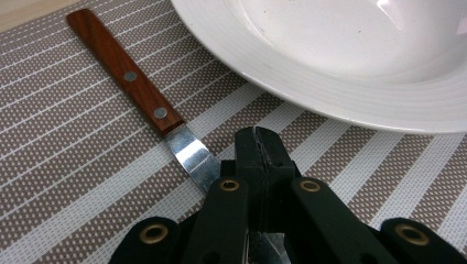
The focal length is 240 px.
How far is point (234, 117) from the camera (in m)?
0.124
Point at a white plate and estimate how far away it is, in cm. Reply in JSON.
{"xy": [360, 58], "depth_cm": 14.1}
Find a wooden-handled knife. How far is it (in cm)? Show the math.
Location: (198, 162)
Edges: (136, 104), (155, 88)
Size in pixels = √((155 - 136)² + (104 - 88)²) = 25 px
Physical size ≈ 1.2 cm
Distance from the camera = focal length · physical size / size in pixels = 240 · 1.2 / 25 = 11.5 cm
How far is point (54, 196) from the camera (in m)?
0.100
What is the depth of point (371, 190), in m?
0.112
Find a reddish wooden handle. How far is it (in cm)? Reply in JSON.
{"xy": [85, 23], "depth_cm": 13.9}
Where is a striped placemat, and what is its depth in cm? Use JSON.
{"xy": [93, 177], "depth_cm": 10.5}
